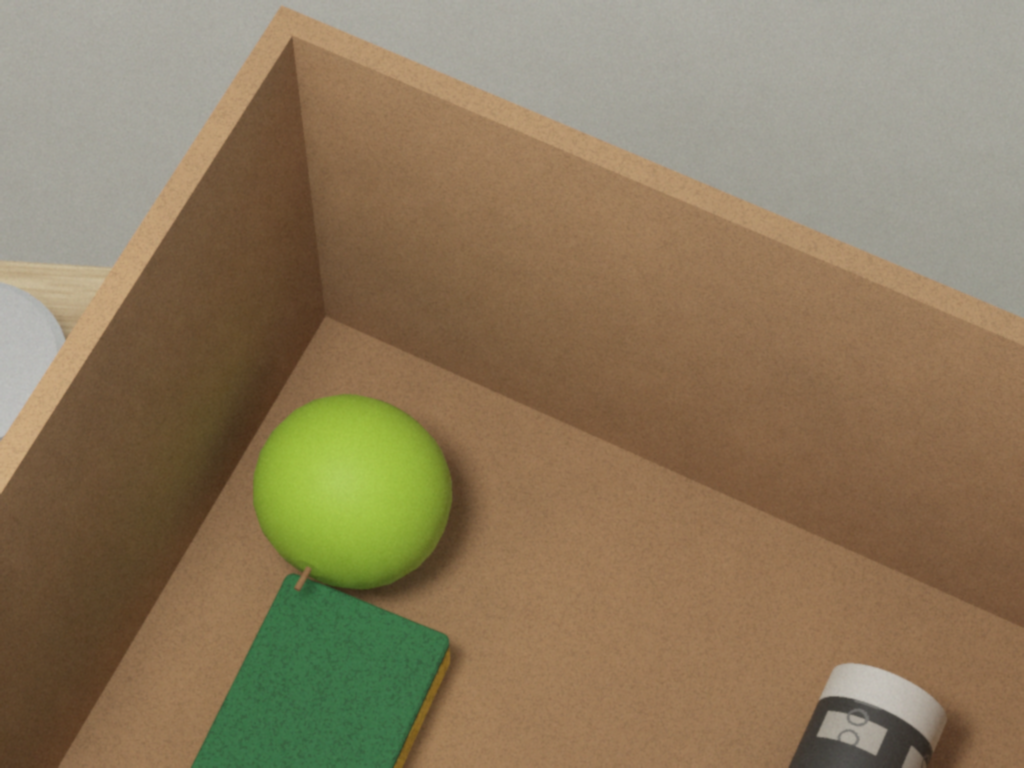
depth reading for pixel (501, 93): 155.3 centimeters
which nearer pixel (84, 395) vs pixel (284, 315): Pixel (84, 395)
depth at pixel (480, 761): 99.5 centimeters
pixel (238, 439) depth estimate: 103.7 centimeters
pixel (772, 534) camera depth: 104.1 centimeters
